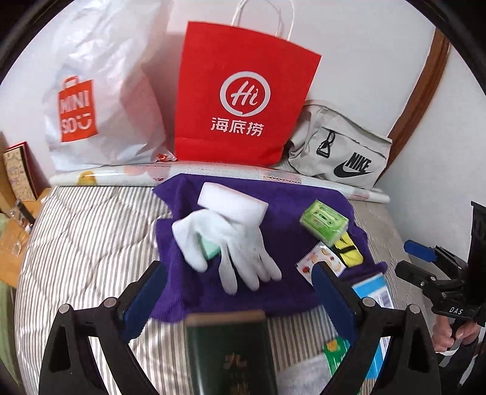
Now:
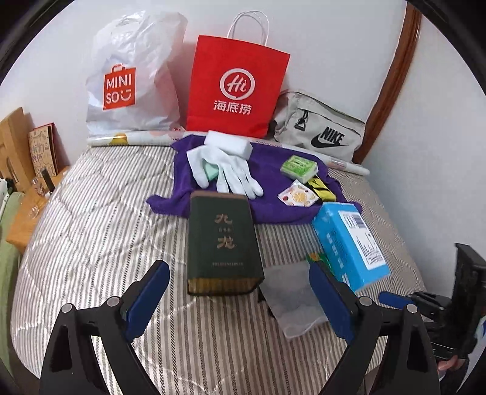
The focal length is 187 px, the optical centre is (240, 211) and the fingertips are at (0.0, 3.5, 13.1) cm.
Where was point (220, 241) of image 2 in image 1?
[233, 390]
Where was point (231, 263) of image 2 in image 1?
out of view
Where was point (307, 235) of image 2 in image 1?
[327, 317]
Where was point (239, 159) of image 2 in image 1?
[249, 229]
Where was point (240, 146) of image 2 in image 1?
[251, 209]
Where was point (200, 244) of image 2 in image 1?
out of view
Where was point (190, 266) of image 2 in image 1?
out of view
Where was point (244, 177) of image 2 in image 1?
[256, 257]
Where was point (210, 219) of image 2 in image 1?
[217, 364]
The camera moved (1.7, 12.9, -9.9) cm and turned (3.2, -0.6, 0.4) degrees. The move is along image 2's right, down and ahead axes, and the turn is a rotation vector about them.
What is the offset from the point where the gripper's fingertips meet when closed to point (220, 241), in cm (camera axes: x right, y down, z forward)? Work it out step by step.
In image 1: (233, 390)
Lens distortion: too large to triangulate
Depth: about 19.6 cm
Right of the camera = (x - centre x) * depth / focal length = (220 - 240) * 19.6 / 187 = -2.1 cm
Down from the camera = (y - centre y) * depth / focal length = (241 - 211) * 19.6 / 187 = 3.1 cm
From the fingertips = (right, down, depth) - fingertips = (-2.1, 3.1, 19.6) - (0.0, 3.5, 13.1) = (-2.1, -0.4, 6.5) cm
Would closing now pinch that exact spot? no
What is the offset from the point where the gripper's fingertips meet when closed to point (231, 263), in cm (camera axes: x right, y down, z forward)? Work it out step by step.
In image 1: out of view, so can't triangulate
Depth: about 18.0 cm
Right of the camera: about -0.9 cm
Down from the camera: about 5.2 cm
From the fingertips = (right, down, depth) - fingertips = (-0.9, 5.2, 18.0) - (0.0, 3.5, 13.1) = (-0.9, 1.7, 4.9) cm
Would closing now pinch that exact spot? no
